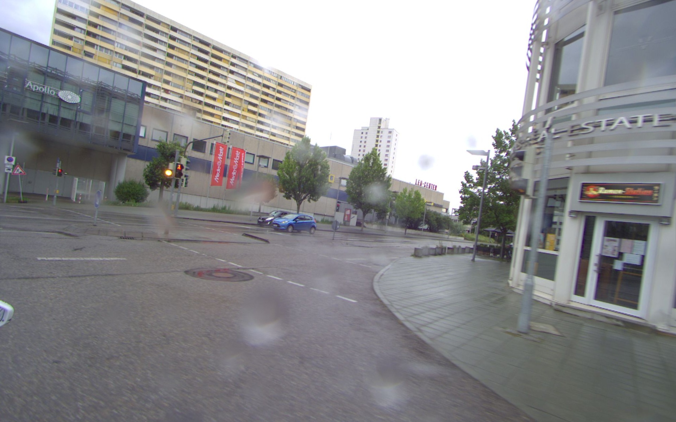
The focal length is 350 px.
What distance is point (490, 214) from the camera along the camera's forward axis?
88.0 ft

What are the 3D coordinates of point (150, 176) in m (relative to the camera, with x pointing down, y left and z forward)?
(-4.56, 20.03, 36.84)

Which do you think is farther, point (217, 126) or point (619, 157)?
point (217, 126)

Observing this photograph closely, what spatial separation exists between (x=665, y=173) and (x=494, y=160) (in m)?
17.5

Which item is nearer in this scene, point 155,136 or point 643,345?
point 643,345

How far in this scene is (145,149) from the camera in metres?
41.6

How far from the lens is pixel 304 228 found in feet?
88.7

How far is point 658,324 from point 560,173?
3985 mm

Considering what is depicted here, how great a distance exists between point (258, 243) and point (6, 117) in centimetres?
2505

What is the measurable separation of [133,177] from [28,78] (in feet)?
46.2

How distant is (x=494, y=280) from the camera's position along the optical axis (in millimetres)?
12505

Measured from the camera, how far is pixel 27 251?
7266mm

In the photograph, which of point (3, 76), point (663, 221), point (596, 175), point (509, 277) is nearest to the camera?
point (663, 221)

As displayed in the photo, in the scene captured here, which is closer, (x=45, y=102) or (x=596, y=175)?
(x=596, y=175)

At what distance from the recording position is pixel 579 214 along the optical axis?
8556mm

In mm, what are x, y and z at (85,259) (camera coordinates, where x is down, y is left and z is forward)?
(777, 5282, 7218)

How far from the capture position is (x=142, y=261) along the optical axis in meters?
7.81

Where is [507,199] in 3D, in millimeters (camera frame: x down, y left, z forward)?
(-1441, -11959, 24669)

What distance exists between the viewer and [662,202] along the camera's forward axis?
7.13 m

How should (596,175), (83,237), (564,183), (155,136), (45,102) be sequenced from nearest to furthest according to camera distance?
1. (596,175)
2. (564,183)
3. (83,237)
4. (45,102)
5. (155,136)

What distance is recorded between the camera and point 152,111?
4164 centimetres

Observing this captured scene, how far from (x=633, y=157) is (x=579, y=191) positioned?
51.2 inches

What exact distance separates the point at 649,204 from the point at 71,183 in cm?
4609
